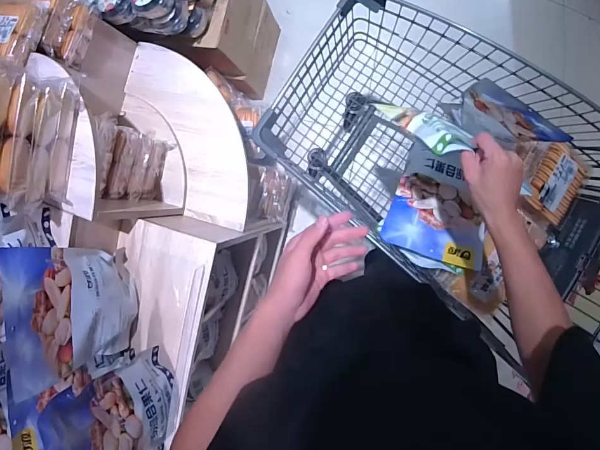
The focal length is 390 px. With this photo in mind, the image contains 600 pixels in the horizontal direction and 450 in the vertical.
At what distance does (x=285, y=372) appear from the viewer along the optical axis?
0.54 meters

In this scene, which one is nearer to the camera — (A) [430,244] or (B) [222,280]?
(A) [430,244]

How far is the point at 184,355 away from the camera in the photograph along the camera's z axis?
2.201 ft

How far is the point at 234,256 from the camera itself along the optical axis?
0.98m

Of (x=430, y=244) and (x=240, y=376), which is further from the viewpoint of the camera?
(x=430, y=244)

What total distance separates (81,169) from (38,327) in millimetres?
249

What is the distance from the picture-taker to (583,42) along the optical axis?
43.35 inches

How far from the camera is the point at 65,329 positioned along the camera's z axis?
483mm

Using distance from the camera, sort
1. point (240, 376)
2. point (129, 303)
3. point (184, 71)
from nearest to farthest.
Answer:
1. point (240, 376)
2. point (129, 303)
3. point (184, 71)

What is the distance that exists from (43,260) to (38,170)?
128 mm

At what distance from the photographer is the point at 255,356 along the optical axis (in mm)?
422

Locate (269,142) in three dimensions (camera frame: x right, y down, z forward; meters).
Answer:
(-0.051, -0.138, 0.647)

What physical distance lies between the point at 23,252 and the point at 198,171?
0.48 meters

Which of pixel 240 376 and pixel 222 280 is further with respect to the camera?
pixel 222 280

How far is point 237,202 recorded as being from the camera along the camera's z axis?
0.84 metres

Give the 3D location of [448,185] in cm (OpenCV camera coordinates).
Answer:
(31.6, -7.9, 78.5)

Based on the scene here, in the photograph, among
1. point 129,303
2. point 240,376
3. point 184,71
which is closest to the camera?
point 240,376

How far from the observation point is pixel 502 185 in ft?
1.38

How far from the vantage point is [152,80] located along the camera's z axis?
0.84 m

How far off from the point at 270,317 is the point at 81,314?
0.31 m

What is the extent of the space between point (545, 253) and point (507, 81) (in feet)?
1.17

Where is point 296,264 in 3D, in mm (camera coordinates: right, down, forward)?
(-4, 43, 433)

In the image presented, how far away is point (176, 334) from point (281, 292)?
1.111 ft
